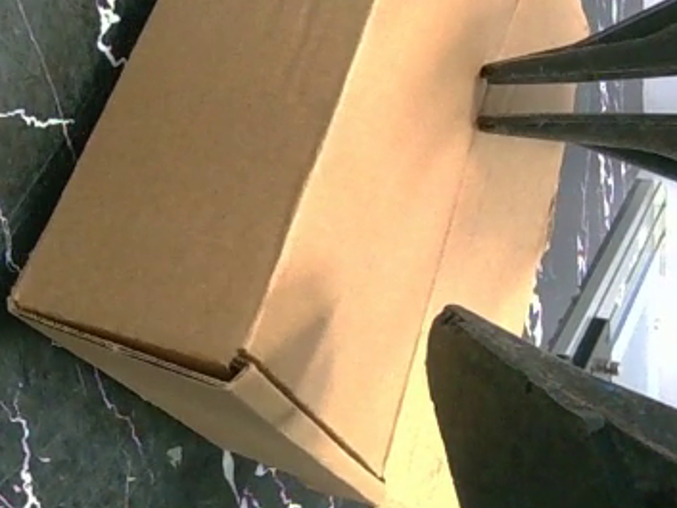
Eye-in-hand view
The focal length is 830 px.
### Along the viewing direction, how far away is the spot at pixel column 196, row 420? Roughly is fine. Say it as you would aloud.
One hundred eighty-eight millimetres

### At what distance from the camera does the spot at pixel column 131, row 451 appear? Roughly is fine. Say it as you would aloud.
One hundred ninety-eight millimetres

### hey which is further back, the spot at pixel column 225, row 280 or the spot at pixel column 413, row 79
The spot at pixel column 413, row 79

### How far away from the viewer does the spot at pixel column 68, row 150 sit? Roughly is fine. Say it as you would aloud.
One hundred sixty-eight millimetres

